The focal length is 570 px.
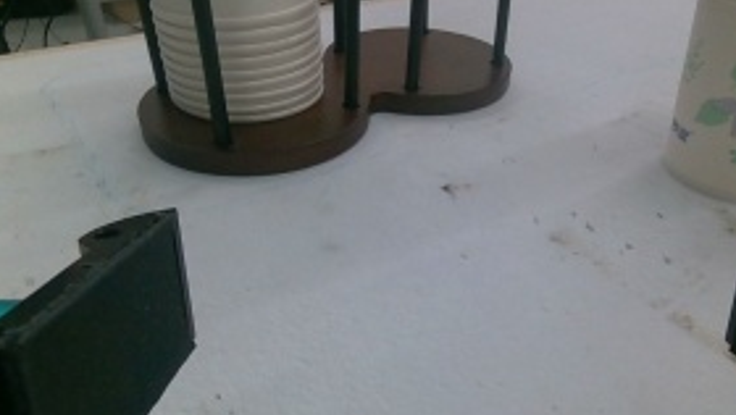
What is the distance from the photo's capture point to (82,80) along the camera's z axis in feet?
1.055

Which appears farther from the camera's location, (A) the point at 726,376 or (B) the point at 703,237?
(B) the point at 703,237

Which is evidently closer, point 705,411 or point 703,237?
point 705,411

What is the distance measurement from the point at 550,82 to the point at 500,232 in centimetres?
15.9

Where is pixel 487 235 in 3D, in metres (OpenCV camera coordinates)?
(0.045, 0.010, 0.209)

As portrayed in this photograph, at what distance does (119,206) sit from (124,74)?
134mm

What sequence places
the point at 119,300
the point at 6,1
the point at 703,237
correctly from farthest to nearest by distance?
the point at 6,1, the point at 703,237, the point at 119,300

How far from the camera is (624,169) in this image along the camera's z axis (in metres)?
0.251

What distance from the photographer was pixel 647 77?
1.129 ft

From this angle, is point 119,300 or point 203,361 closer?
point 119,300

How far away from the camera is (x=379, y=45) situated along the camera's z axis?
1.133 feet

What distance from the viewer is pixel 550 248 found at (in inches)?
7.98

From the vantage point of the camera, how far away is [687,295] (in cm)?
18.2

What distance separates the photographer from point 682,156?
0.242 meters

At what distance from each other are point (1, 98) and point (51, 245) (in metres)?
0.142

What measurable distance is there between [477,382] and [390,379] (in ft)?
0.078

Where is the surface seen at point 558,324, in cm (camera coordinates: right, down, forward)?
(5.9, 3.6, 17.2)

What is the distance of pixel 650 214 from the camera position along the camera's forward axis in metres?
0.221

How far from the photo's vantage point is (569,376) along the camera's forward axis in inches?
6.11

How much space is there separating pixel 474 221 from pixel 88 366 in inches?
6.56

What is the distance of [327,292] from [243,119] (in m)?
0.106

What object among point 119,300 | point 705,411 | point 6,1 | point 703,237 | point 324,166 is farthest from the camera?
point 6,1

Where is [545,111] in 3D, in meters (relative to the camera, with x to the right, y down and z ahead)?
(0.095, -0.051, 0.300)
